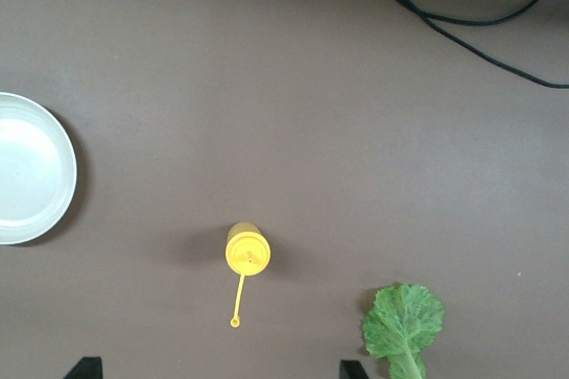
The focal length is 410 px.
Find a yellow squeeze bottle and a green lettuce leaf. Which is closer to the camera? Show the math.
Yellow squeeze bottle: pixel (246, 250), depth ~ 42.0 cm
Green lettuce leaf: pixel (403, 331), depth ~ 56.8 cm
Comparison: 42.0 < 56.8
Closer to the camera: yellow squeeze bottle
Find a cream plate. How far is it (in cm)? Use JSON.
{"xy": [1, 168], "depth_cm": 54.7}
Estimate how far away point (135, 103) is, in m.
0.551
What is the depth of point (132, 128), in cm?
55.3
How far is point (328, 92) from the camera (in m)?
0.557
